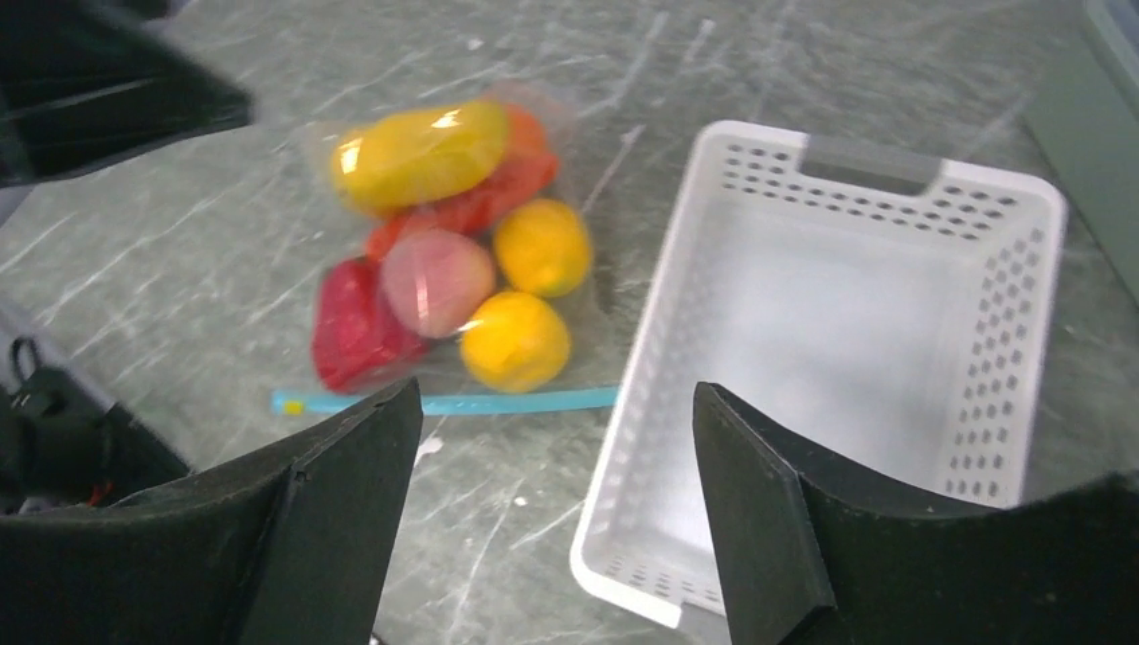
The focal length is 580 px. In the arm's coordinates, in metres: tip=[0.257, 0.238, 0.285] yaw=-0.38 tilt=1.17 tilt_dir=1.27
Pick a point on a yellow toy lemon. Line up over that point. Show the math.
Yellow toy lemon: at (516, 346)
Where the gripper would land: (650, 457)
Gap right in the image ≈ -0.079 m
Gap up in the image ≈ 0.068 m
Image right, in the arm's axes = (cos(yaw), sin(yaw)) = (cos(-0.38), sin(-0.38)) = (0.929, -0.371)
Image up, in the arm's axes = (-sin(yaw), cos(yaw)) = (0.371, 0.929)
Move = gap right * image right + gap up * image up = -0.079 * (0.929, -0.371) + 0.068 * (0.371, 0.929) = (-0.048, 0.092) m
New position = tip + move = (0.257, 0.238) + (-0.048, 0.092) = (0.209, 0.330) m
Length of the move = sqrt((-0.048)^2 + 0.092^2) = 0.104 m
Lined up before moving (within 0.02 m)? 0.104 >= 0.02, so no
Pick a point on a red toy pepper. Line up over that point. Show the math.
Red toy pepper: at (366, 348)
Where the gripper would land: (650, 457)
Gap right in the image ≈ -0.179 m
Gap up in the image ≈ 0.068 m
Image right, in the arm's axes = (cos(yaw), sin(yaw)) = (cos(-0.38), sin(-0.38)) = (0.929, -0.371)
Image up, in the arm's axes = (-sin(yaw), cos(yaw)) = (0.371, 0.929)
Move = gap right * image right + gap up * image up = -0.179 * (0.929, -0.371) + 0.068 * (0.371, 0.929) = (-0.141, 0.130) m
New position = tip + move = (0.257, 0.238) + (-0.141, 0.130) = (0.116, 0.368) m
Length of the move = sqrt((-0.141)^2 + 0.130^2) = 0.192 m
Lined up before moving (within 0.02 m)? 0.192 >= 0.02, so no
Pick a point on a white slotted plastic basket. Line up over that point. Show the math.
White slotted plastic basket: at (860, 262)
Where the gripper would land: (650, 457)
Gap right in the image ≈ 0.155 m
Gap up in the image ≈ 0.134 m
Image right, in the arm's axes = (cos(yaw), sin(yaw)) = (cos(-0.38), sin(-0.38)) = (0.929, -0.371)
Image up, in the arm's axes = (-sin(yaw), cos(yaw)) = (0.371, 0.929)
Move = gap right * image right + gap up * image up = 0.155 * (0.929, -0.371) + 0.134 * (0.371, 0.929) = (0.194, 0.067) m
New position = tip + move = (0.257, 0.238) + (0.194, 0.067) = (0.451, 0.305) m
Length of the move = sqrt(0.194^2 + 0.067^2) = 0.205 m
Lined up before moving (within 0.02 m)? 0.205 >= 0.02, so no
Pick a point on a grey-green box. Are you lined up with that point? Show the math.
Grey-green box: at (1081, 114)
Where the gripper would land: (650, 457)
Gap right in the image ≈ 0.283 m
Gap up in the image ≈ 0.202 m
Image right, in the arm's axes = (cos(yaw), sin(yaw)) = (cos(-0.38), sin(-0.38)) = (0.929, -0.371)
Image up, in the arm's axes = (-sin(yaw), cos(yaw)) = (0.371, 0.929)
Move = gap right * image right + gap up * image up = 0.283 * (0.929, -0.371) + 0.202 * (0.371, 0.929) = (0.338, 0.083) m
New position = tip + move = (0.257, 0.238) + (0.338, 0.083) = (0.595, 0.321) m
Length of the move = sqrt(0.338^2 + 0.083^2) = 0.348 m
Lined up (within 0.02 m)? 0.348 >= 0.02, so no
